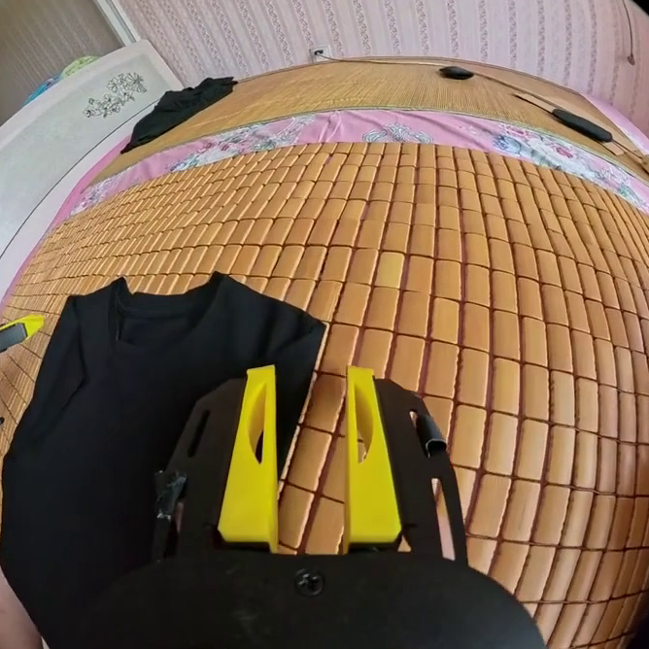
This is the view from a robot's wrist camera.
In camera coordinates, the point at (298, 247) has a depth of 23.1 centimeters.
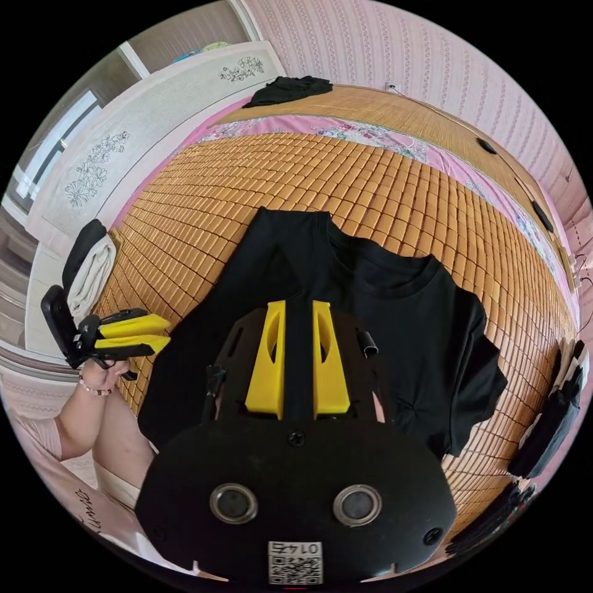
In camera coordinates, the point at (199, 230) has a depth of 27.5 centimeters.
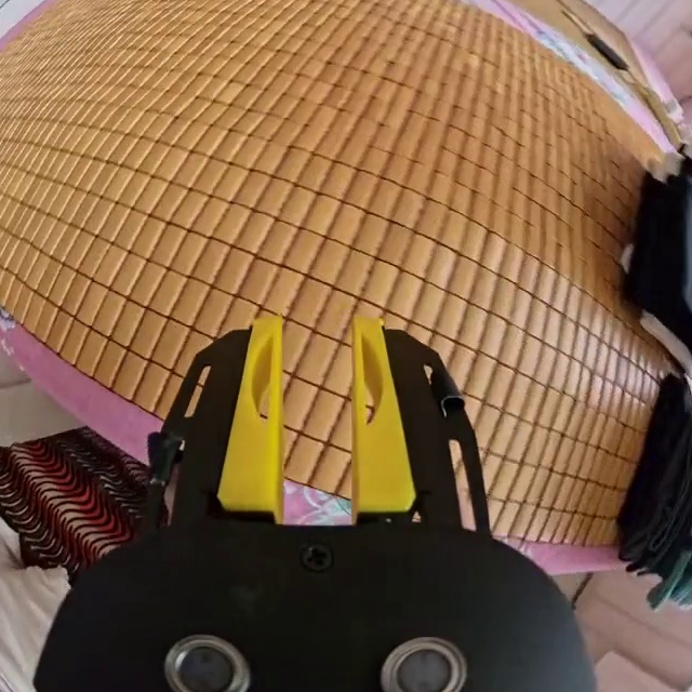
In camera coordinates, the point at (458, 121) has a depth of 25.5 centimeters.
